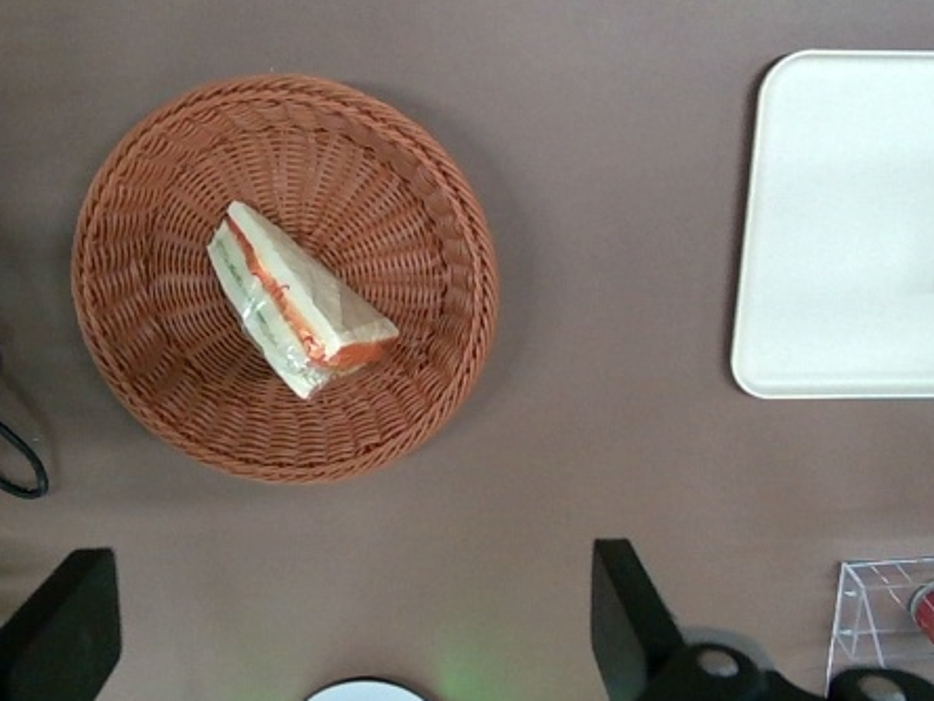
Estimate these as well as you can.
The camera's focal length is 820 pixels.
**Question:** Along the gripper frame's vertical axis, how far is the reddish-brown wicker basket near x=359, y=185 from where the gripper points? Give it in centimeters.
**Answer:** Up 5.3 centimeters.

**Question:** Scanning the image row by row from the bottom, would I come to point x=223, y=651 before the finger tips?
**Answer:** Yes.

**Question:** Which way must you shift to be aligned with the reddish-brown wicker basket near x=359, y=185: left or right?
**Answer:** Left.

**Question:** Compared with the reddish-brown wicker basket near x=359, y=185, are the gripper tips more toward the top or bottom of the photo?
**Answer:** Bottom.

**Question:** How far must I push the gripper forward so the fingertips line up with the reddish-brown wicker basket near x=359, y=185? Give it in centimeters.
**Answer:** Approx. 43.0 centimeters.

